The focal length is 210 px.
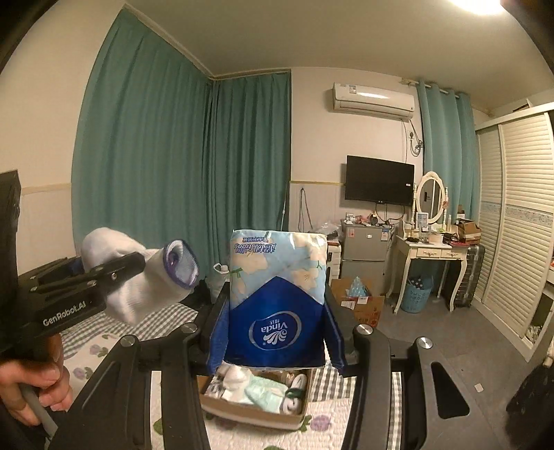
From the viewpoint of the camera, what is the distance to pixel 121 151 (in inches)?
41.73

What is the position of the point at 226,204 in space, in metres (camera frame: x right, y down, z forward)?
(-0.550, -0.314, 2.310)

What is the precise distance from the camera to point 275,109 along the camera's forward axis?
203.2 cm

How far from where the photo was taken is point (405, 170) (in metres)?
1.80

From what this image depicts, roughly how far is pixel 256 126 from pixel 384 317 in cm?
231.3

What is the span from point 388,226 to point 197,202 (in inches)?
74.90

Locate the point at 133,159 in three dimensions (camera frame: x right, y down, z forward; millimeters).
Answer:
(-997, -508, 1180)

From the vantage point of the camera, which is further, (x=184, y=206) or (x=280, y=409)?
(x=184, y=206)

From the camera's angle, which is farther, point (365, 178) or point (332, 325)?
point (365, 178)

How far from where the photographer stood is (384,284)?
2.01 m

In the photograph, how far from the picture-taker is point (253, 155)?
2145 mm

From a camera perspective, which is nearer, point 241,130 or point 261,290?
point 261,290

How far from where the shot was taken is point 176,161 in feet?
5.55

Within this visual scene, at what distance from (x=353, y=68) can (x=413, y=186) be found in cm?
144.6

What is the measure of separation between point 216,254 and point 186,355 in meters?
2.45

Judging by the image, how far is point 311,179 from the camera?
2.09m

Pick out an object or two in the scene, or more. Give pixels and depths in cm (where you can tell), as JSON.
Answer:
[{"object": "open cardboard box", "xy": [253, 412], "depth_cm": 26.7}, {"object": "floral quilt", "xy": [325, 426]}, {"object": "dressing table", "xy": [429, 256], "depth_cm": 156.2}]

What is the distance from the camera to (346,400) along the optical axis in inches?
14.00
